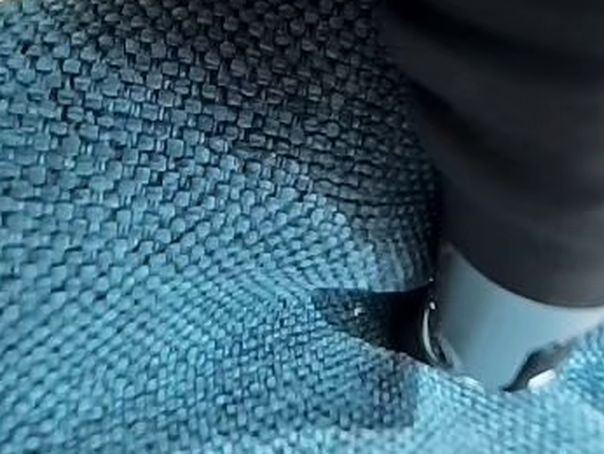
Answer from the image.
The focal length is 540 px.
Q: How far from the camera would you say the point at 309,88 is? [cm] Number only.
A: 7.1
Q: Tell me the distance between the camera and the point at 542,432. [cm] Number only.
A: 10.2
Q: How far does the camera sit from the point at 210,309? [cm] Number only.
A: 7.8
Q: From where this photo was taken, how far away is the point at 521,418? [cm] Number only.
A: 10.1
